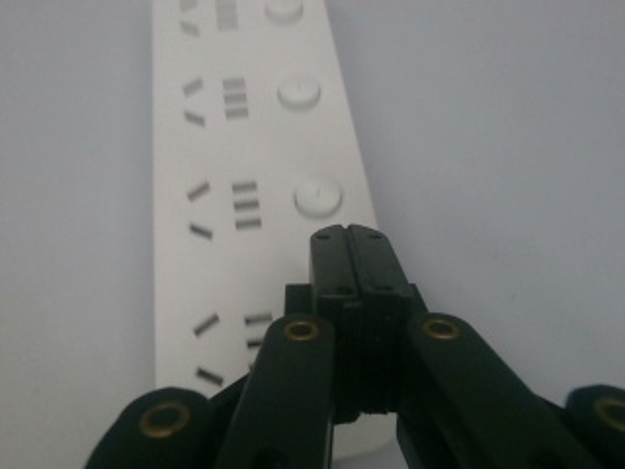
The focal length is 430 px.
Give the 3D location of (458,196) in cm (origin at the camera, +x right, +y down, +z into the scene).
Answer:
(5.8, -1.5, 17.0)

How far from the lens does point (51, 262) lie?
0.150 m

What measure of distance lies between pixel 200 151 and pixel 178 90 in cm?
2.7

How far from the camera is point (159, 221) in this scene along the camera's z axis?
0.412ft

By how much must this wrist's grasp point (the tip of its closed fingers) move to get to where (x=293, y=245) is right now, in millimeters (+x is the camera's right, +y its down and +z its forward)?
(-11, -3, 11)

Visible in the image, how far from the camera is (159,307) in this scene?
116 mm

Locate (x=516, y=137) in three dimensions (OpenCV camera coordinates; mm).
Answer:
(87, -41, 183)

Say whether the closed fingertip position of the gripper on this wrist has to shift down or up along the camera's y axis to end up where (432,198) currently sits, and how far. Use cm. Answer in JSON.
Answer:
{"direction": "up", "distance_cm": 2.1}

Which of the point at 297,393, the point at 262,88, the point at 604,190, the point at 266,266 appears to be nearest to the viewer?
the point at 297,393

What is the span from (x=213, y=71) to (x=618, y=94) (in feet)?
0.593

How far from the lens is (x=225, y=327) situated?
0.373 feet

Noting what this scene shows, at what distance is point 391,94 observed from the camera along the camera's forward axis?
0.620ft

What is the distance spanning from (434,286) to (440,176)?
0.047 meters

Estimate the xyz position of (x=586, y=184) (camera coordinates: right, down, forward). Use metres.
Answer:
(0.112, -0.020, 0.176)

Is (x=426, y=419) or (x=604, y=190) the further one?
(x=604, y=190)

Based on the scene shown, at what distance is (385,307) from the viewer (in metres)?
0.074

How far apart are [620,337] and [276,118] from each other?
0.466 ft

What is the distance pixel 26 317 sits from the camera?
0.467ft

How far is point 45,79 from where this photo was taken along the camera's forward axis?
0.183 m

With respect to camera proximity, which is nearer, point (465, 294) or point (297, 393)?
point (297, 393)

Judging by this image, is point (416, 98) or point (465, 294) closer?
point (465, 294)

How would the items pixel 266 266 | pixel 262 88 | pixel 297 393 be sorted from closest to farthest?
pixel 297 393 < pixel 266 266 < pixel 262 88

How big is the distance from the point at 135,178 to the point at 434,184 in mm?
119

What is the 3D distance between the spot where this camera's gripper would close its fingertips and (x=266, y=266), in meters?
0.021

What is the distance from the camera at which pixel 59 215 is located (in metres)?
0.158

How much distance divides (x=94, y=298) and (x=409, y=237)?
0.116m

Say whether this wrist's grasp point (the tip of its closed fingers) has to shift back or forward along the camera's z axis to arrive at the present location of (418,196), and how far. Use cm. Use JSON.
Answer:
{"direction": "forward", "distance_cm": 5.7}
